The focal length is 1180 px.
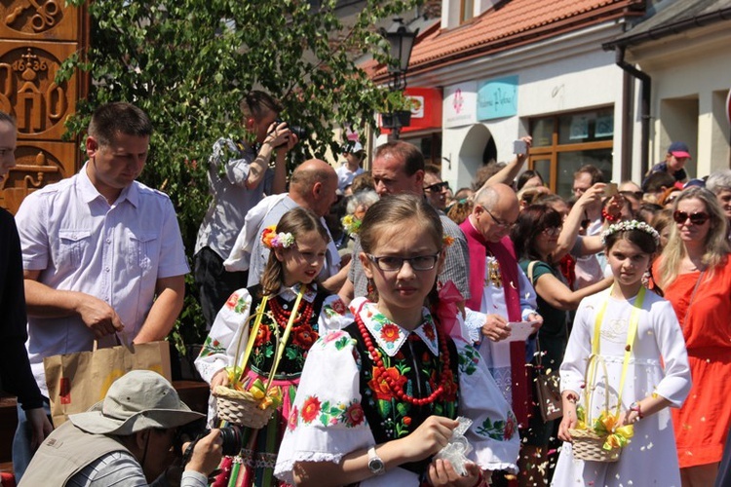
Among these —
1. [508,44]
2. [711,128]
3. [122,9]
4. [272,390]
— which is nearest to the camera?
[272,390]

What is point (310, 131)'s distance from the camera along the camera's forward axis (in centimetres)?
869

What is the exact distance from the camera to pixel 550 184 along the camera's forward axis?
64.4 ft

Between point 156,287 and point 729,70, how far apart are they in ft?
36.7

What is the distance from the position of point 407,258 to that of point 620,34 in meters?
14.3

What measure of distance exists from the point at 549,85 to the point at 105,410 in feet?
52.5

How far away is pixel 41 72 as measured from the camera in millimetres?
6898

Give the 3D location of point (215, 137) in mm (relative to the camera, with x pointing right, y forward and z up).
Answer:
(-1000, 7898, 707)

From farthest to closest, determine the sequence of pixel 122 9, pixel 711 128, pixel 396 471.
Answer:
1. pixel 711 128
2. pixel 122 9
3. pixel 396 471

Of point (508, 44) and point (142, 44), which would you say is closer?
point (142, 44)

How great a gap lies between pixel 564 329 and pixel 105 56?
3.74 meters

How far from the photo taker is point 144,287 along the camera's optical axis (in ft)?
16.8

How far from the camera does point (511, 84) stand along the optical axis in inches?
808

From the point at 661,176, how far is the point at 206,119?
5.48 metres

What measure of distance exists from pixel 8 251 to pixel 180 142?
3.60 metres

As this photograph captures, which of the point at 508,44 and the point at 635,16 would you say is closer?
the point at 635,16

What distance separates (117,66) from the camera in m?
8.11

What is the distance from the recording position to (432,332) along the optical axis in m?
3.64

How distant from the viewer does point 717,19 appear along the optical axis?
14281mm

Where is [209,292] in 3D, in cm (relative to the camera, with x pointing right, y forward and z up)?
(-104, 788, -33)

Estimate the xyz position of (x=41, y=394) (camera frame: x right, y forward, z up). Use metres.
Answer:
(-1.27, 4.64, -0.60)

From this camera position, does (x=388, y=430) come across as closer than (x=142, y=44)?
Yes

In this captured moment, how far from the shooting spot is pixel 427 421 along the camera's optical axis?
10.9ft
